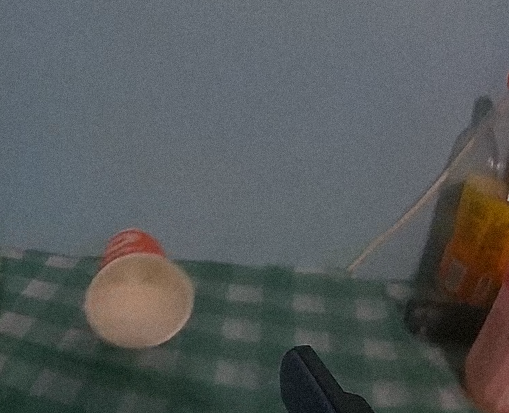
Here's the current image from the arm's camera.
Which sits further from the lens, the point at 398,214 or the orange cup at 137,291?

the point at 398,214

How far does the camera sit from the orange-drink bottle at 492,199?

~39 cm

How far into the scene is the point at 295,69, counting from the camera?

~40 cm

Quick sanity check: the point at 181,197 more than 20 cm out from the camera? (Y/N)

Y

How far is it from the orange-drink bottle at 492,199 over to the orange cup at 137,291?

~36 cm

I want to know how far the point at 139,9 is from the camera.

~36 cm

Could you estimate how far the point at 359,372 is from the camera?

~35 cm

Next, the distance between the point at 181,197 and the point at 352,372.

~24 cm

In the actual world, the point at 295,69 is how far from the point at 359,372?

~28 cm

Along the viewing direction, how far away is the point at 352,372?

~35 cm

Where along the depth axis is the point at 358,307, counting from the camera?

~44 cm

